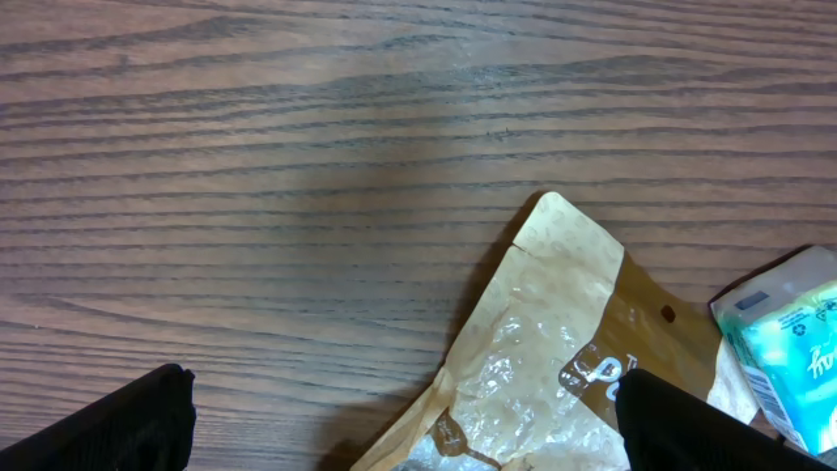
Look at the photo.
my fingertips and the pale blue packet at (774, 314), less than 20 centimeters apart? (Y/N) -> Y
Along the approach vector, what's the offset from the TCP to the small white barcode label? A rough figure will do. -> 7 centimeters
what's the side-to-side gap from the fingers to the small white barcode label
A rough figure will do. -> right 15 centimeters
